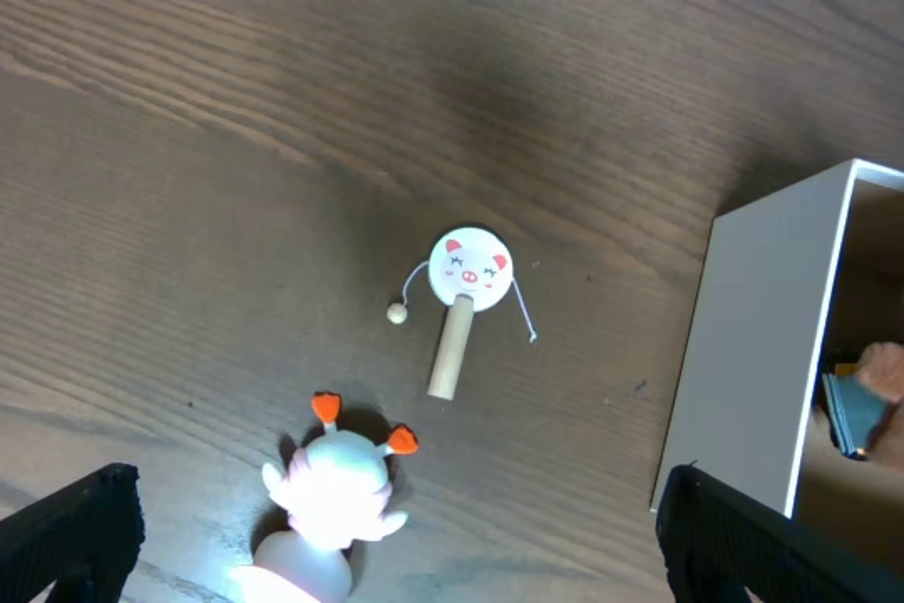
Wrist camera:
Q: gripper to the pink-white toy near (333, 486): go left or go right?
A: left
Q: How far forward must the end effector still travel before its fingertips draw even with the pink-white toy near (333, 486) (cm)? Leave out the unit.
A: 13.0
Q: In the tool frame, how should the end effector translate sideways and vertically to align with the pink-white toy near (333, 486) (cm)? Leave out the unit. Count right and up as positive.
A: [-2.9, -12.7]
